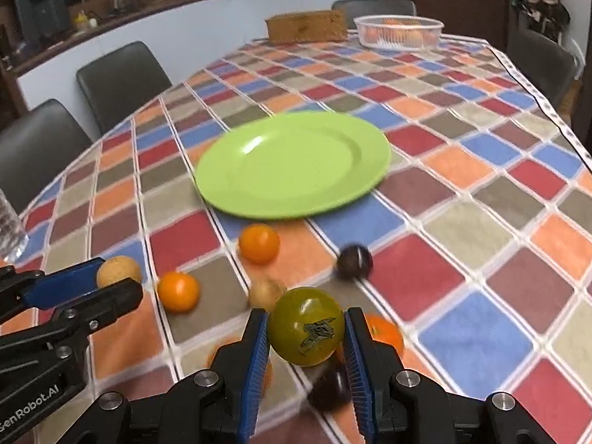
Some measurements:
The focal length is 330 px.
Query: I need the width of the green tomato. (in mm) Roughly is fine.
Result: 28 millimeters
Query: So how far away from us is the tan fruit in this picture? (in mm) Roughly is fine.
Result: 156 millimeters
Query: Estimate depth: the green tomato. (in mm) Roughly is fine.
Result: 107 millimeters
